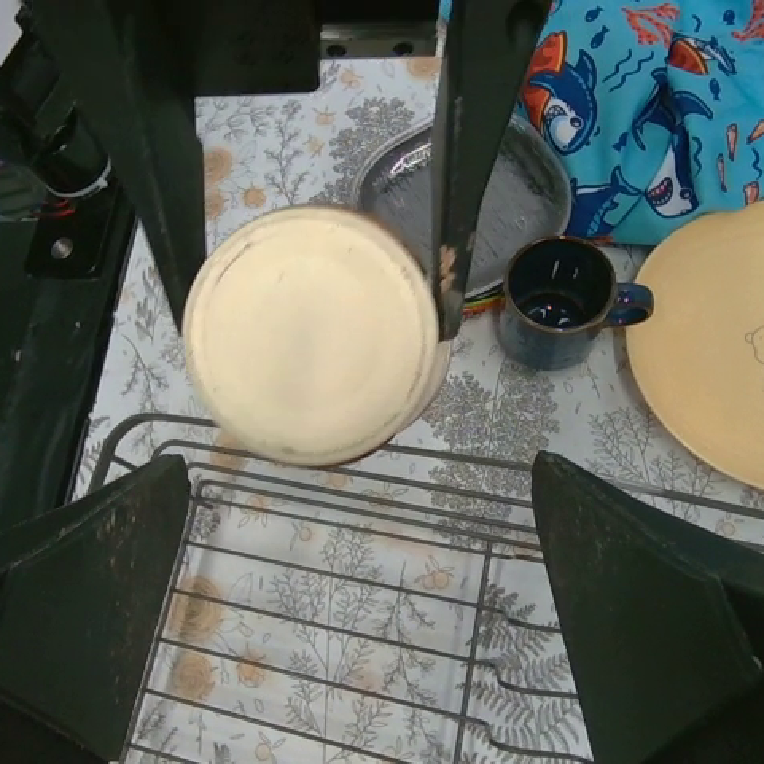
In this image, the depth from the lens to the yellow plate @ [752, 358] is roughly 40.1cm.
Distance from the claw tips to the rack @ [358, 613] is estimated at 27.5cm.
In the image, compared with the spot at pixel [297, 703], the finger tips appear higher.
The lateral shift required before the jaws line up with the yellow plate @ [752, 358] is 25.1cm right.
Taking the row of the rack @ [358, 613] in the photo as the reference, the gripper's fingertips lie above it.
